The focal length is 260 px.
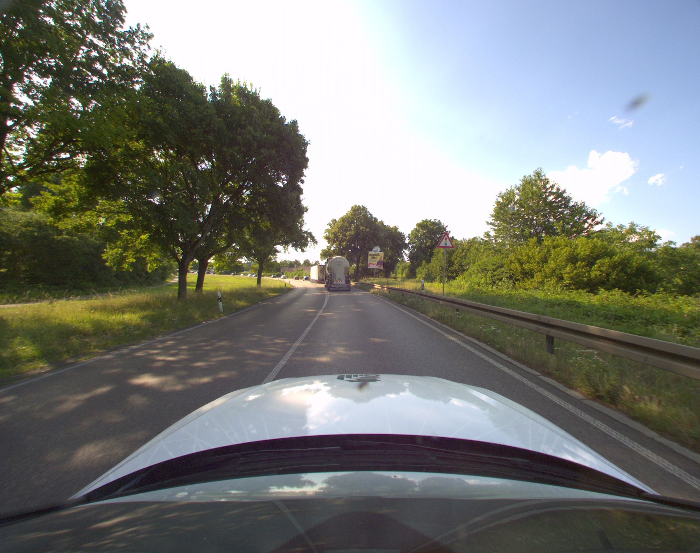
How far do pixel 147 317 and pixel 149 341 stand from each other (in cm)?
372

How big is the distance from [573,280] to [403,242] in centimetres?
6045

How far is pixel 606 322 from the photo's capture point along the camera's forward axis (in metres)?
6.90

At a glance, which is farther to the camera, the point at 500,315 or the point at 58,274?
the point at 58,274

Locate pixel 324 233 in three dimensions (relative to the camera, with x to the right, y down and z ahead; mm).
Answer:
(-5990, -8038, 52121)

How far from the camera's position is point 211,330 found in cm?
819

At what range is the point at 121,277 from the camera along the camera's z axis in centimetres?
3873

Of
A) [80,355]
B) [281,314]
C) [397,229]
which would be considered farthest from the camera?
[397,229]

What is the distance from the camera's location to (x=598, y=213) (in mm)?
17939

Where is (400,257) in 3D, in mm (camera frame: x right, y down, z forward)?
(12728, -4855, 72751)

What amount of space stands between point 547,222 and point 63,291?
136 feet

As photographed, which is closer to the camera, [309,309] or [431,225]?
[309,309]

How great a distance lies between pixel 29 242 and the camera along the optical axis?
23914 mm

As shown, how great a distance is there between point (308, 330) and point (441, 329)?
379cm

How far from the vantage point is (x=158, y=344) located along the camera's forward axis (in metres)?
6.43

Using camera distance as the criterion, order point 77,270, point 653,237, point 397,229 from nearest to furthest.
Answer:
point 653,237 → point 77,270 → point 397,229

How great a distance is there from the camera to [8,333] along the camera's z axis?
259 inches

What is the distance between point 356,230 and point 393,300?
31.5m

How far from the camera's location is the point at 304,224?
128 feet

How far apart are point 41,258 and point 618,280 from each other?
44.5 meters

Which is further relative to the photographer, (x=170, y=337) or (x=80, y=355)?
(x=170, y=337)

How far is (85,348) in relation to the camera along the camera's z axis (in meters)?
6.41

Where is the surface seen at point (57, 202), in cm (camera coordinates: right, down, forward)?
(-1832, -437, 1612)
